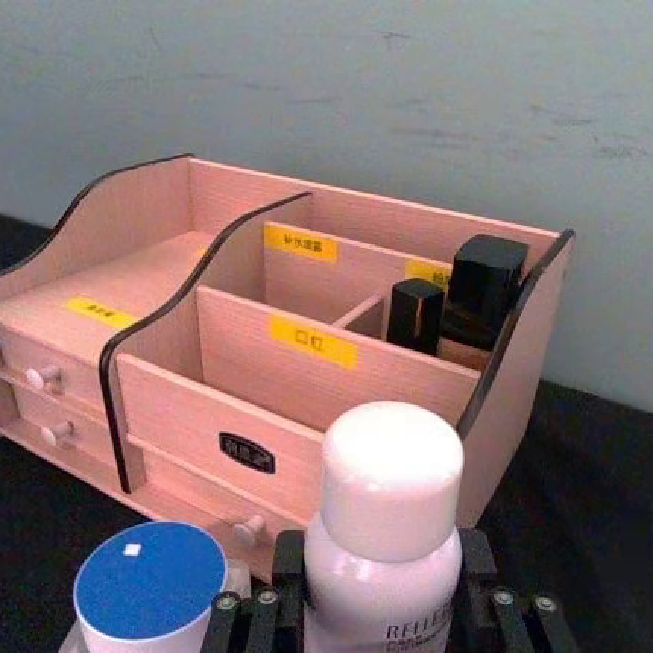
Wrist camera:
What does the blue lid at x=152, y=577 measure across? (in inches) about 2.1 in
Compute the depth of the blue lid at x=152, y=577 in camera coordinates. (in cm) about 21.7 cm
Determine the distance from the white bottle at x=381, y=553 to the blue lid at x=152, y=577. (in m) about 0.118 m
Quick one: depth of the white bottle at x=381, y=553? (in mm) about 137 mm
